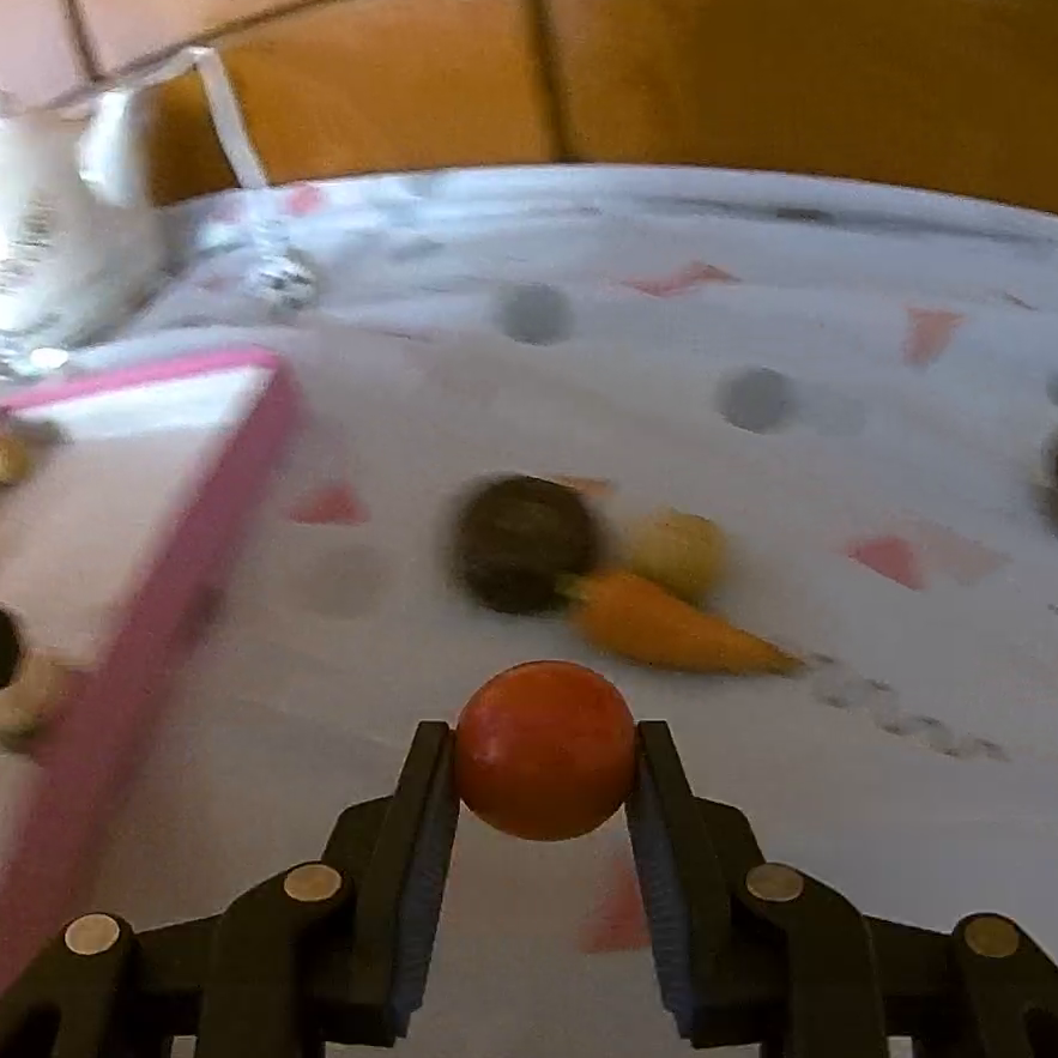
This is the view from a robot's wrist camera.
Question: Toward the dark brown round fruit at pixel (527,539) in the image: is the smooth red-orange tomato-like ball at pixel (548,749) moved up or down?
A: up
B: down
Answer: A

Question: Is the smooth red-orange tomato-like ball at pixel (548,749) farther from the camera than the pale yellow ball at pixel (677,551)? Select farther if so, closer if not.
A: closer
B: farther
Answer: A

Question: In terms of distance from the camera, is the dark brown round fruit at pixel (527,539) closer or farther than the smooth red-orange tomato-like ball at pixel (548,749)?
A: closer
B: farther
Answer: B

